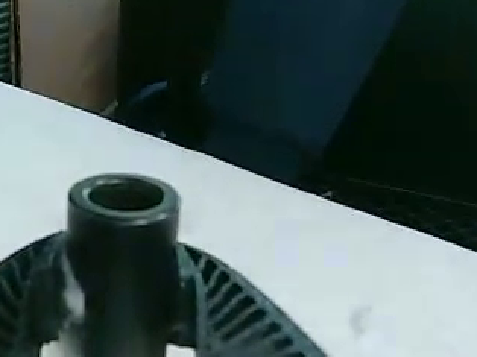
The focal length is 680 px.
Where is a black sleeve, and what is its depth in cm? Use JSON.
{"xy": [122, 290], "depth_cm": 12.1}
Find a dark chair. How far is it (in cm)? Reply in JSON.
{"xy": [310, 9], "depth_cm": 57.9}
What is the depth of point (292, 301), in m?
0.409
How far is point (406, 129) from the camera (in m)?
0.733
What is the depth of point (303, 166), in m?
0.654
